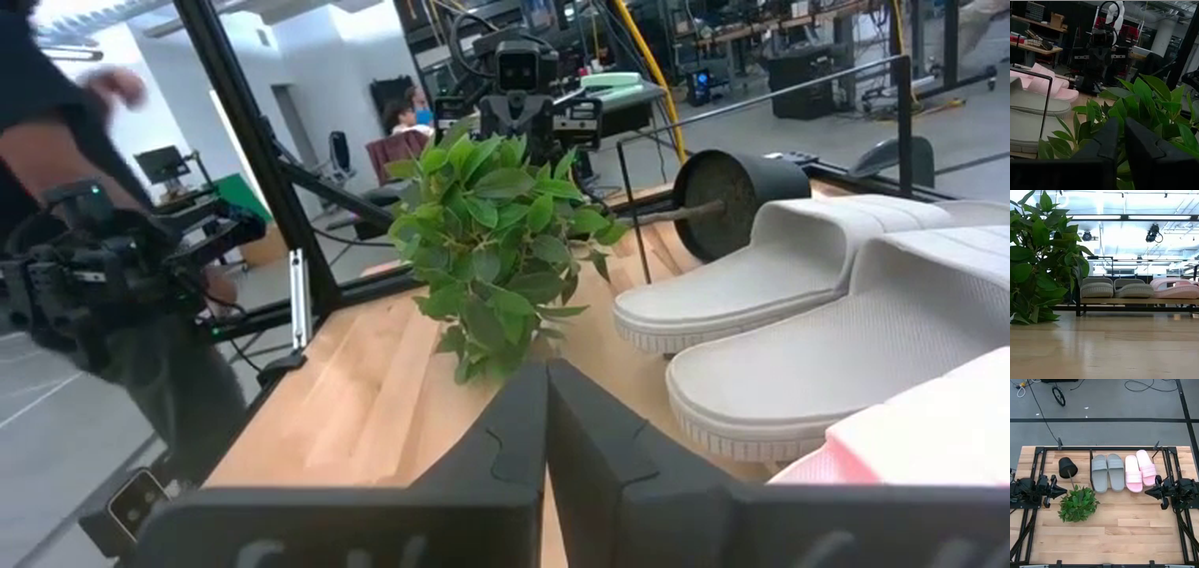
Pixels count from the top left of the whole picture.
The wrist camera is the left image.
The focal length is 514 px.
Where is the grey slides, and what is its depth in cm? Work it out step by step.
Position in the image: (757, 300)
Edge pixels: (617, 317), (930, 204)
Size in the image = sqrt((930 - 617)^2 + (317 - 204)^2) = 333 px
Real size ≈ 20.5 cm
Depth = focal length * real size / size in the image = 514 * 20.5 / 333 = 31.6 cm
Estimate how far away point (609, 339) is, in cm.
47.5
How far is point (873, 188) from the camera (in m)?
0.596
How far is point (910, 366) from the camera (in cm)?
23.4
